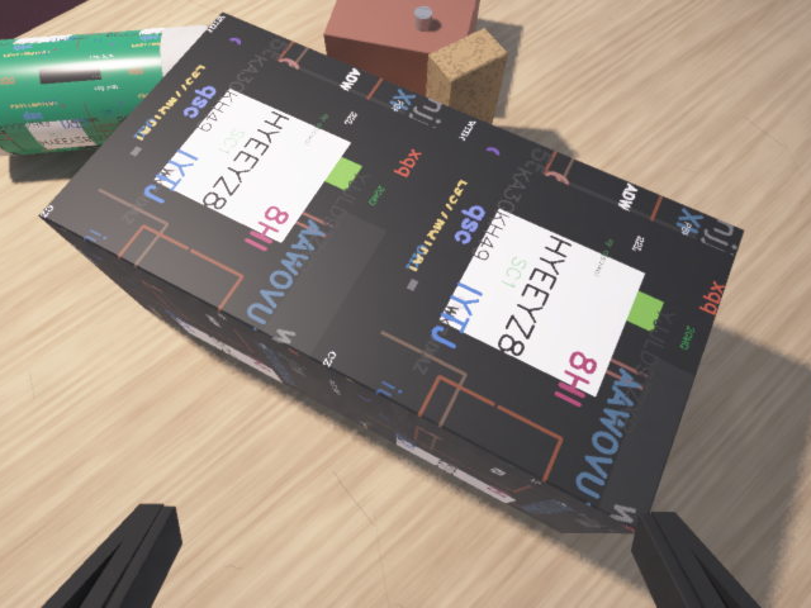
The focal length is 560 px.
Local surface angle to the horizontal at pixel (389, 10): 0°
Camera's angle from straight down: 22°
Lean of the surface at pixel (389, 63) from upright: 0°
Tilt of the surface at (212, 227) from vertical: 90°
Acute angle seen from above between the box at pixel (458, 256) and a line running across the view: 28°
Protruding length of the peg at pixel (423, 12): 0.9 centimetres
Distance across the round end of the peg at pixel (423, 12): 1.0 centimetres
